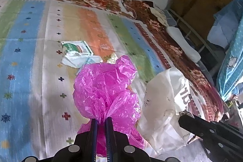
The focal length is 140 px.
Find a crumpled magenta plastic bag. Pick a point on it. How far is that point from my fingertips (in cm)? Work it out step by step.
Where the fingertips would meet: at (100, 125), depth ≈ 13.1 cm
Crumpled magenta plastic bag: at (107, 88), depth ≈ 12.4 cm
Forward = object depth - fingertip depth = 12.4 - 13.1 = -0.7 cm
Right of the fingertips ≈ 0.6 cm
Down from the fingertips ≈ -3.5 cm
Straight-line distance = √(forward² + right² + down²) = √((-0.7)² + 0.6² + (-3.5)²) = 3.6 cm
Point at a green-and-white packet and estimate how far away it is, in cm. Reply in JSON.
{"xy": [77, 46], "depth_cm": 46.0}
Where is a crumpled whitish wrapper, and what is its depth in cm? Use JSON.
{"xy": [76, 60], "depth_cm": 42.7}
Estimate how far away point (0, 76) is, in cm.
30.6
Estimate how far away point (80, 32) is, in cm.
57.0
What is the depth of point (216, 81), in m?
0.774
